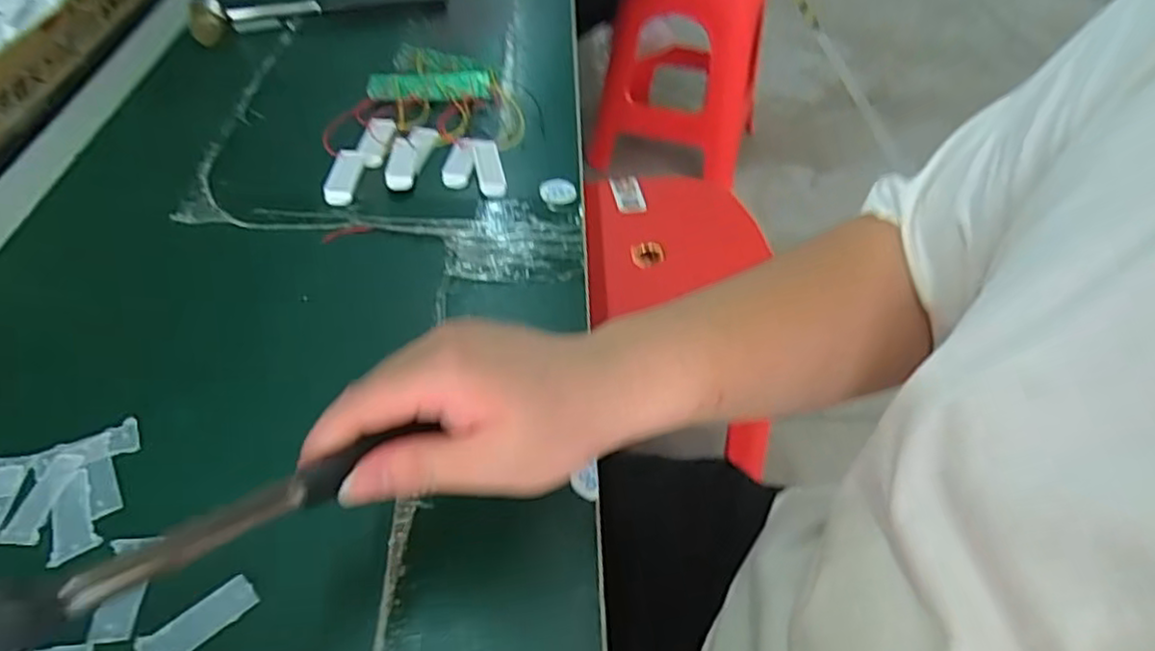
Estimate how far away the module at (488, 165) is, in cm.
55.8
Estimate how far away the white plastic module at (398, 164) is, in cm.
54.3
